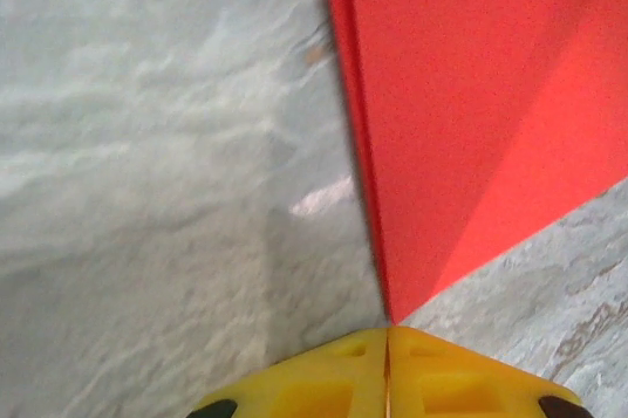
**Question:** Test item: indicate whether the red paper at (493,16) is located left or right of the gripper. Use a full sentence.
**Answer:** Compared with the jaws, the red paper at (493,16) is off to the right.

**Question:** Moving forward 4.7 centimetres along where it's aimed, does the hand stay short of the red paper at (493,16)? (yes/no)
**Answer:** No.

